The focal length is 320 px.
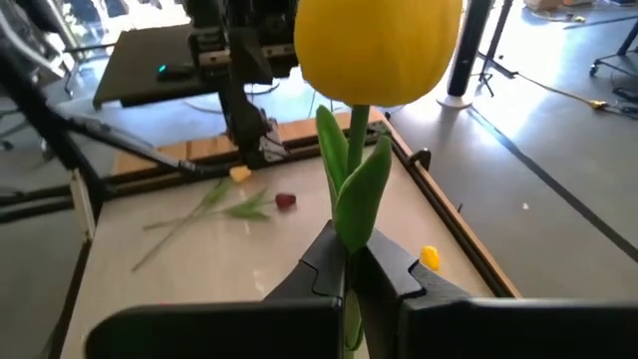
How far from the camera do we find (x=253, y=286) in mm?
594

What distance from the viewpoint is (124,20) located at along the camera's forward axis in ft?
9.806

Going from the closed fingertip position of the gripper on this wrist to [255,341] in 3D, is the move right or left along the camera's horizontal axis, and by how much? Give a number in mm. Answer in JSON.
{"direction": "left", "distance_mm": 18}

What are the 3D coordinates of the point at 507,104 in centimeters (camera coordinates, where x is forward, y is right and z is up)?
(263.0, 149.7, 62.1)

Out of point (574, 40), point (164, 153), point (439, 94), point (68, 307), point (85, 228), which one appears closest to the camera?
point (68, 307)

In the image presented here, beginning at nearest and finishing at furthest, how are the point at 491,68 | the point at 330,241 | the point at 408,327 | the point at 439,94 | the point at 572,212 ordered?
1. the point at 408,327
2. the point at 330,241
3. the point at 572,212
4. the point at 439,94
5. the point at 491,68

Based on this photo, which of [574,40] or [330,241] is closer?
[330,241]

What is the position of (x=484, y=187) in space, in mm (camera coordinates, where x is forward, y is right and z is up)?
(1956, 971, -49)

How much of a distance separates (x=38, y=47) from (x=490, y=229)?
118.85 inches

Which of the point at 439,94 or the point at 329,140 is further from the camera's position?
the point at 439,94

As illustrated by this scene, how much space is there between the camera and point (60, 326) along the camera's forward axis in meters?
0.548

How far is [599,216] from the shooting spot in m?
1.773

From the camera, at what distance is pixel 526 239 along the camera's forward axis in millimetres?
1681

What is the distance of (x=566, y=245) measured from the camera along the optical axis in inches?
64.76

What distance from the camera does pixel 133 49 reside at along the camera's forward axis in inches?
48.73

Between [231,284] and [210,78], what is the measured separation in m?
0.389

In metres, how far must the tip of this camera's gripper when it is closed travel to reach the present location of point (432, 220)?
0.633

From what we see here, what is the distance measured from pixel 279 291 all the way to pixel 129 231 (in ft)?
2.488

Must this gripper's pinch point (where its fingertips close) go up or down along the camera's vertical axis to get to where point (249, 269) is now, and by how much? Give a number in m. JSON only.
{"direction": "down", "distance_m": 0.154}

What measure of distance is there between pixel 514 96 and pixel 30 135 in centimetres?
387.4

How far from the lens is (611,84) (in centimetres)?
277.9

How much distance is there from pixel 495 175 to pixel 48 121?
7.075ft

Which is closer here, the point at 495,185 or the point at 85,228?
the point at 85,228

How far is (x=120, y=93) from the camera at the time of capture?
100.4cm

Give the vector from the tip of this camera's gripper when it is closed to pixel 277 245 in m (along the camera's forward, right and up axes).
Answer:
(0.548, -0.108, -0.116)

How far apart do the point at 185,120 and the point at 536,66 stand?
3.213 m

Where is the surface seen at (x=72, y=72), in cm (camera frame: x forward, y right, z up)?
(303.1, -240.8, 102.2)
